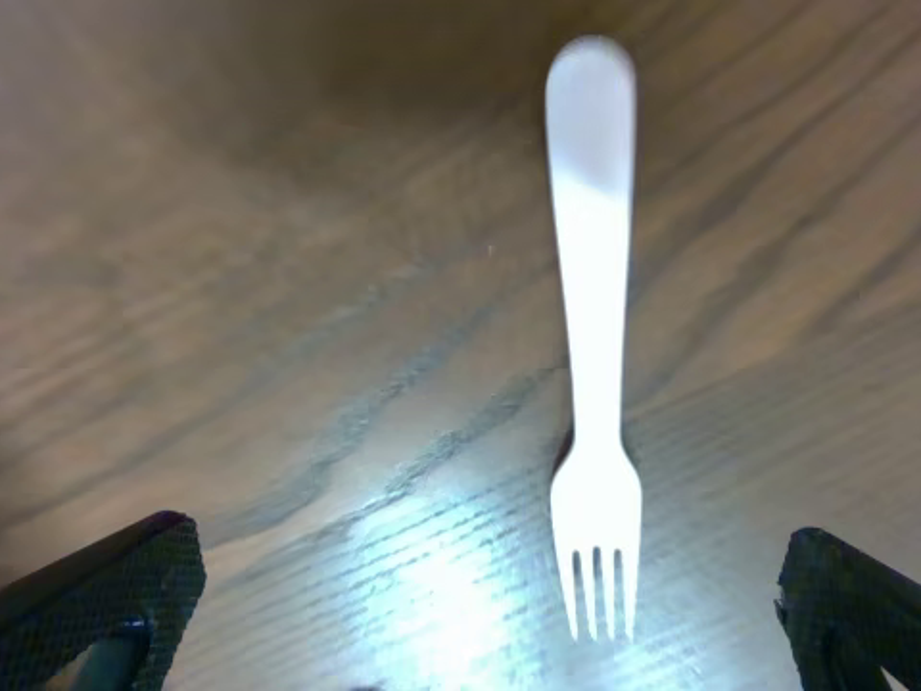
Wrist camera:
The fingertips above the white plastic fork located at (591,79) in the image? no
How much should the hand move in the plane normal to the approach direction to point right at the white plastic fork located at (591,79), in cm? right by 2.7 cm, up by 6.6 cm
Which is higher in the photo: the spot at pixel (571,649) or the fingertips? the fingertips
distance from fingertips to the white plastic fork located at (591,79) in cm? 12.3 cm
